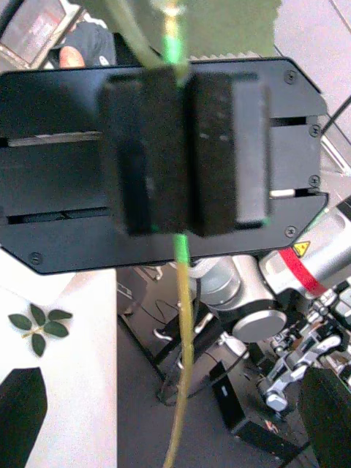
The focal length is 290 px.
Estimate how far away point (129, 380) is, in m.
1.780
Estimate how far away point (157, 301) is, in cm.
314.5
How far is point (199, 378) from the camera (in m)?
2.401
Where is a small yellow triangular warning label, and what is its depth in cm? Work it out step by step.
Pixel: (301, 248)
Edges: (296, 253), (308, 240)
Span in pixels = √((308 − 296)² + (253 − 240)²) = 18 px
True span ≈ 2.4 cm
Distance = focal length × true span / span in pixels = 290 × 2.4 / 18 = 38.7 cm
